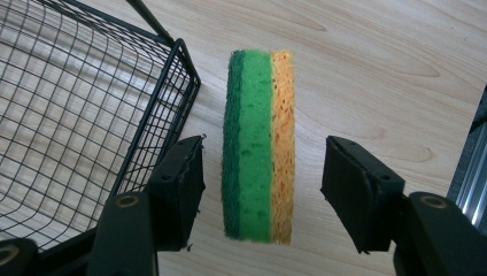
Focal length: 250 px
Quick question, how long is the sponge?
=> ~74 millimetres.
How far from the camera would you say the basket is?
=> ~189 millimetres.
width of the sponge?
=> ~26 millimetres.
please estimate depth for the sponge
=> ~90 millimetres.
